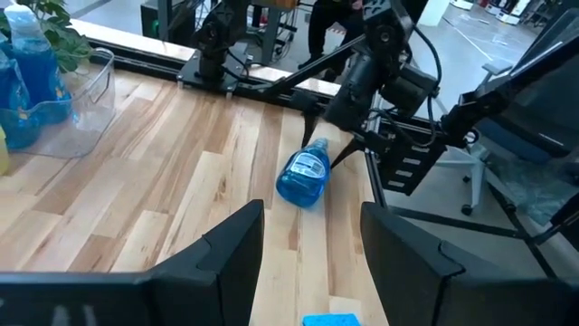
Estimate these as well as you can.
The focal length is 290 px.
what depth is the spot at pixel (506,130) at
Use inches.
63.2in
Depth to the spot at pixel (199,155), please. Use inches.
19.9in
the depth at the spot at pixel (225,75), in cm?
66.3cm
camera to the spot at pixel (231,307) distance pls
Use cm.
6.7cm
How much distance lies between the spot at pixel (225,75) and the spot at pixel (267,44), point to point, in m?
1.494m
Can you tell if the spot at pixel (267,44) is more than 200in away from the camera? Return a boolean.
false
